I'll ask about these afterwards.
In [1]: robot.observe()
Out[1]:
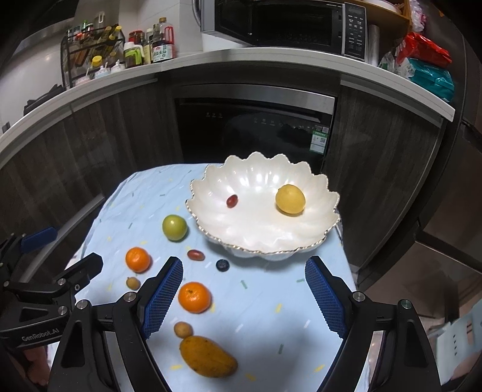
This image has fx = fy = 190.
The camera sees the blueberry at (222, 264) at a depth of 29.0 centimetres.
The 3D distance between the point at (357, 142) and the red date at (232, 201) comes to 37.9 centimetres.
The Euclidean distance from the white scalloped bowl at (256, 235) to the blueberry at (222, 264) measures 8.6 centimetres.
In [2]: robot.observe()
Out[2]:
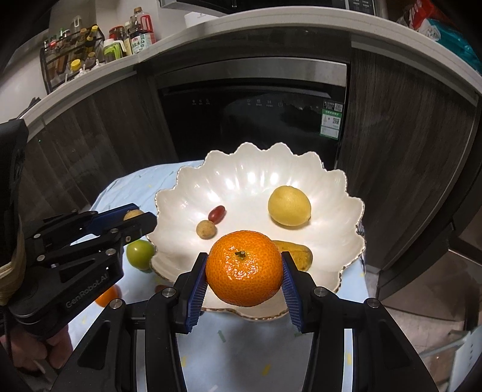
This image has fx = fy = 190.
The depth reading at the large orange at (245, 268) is 8.9 centimetres.
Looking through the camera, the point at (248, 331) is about 18.0 centimetres away.
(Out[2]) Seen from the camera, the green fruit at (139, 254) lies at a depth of 22.7 centimetres.
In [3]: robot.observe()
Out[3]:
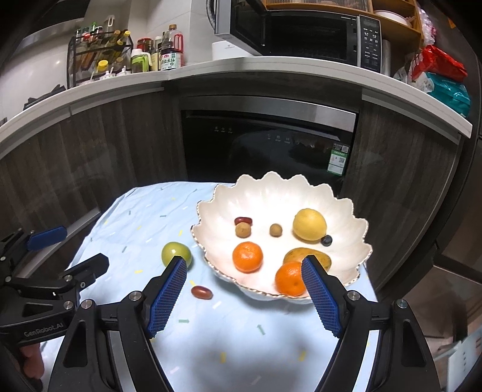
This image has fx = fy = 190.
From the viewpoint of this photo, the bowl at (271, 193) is 39.0 centimetres away.
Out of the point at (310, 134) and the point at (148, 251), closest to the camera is the point at (148, 251).
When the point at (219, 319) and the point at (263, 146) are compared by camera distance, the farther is the point at (263, 146).
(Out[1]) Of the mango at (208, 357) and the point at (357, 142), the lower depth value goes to the mango at (208, 357).
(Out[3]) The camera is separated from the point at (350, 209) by 30.7 centimetres.
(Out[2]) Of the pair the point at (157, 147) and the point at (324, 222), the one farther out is the point at (157, 147).
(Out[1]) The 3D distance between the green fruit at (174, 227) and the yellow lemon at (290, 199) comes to 22.4 centimetres.
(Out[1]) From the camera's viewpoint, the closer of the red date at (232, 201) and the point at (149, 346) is the point at (149, 346).
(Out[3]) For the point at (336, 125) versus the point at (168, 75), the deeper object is the point at (168, 75).
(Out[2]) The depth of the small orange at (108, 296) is 19.4 centimetres.
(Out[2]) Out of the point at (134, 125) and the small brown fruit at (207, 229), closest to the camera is the small brown fruit at (207, 229).
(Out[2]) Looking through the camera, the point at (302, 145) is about 42.4 centimetres away.
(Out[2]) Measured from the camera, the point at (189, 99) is 48.9 centimetres away.
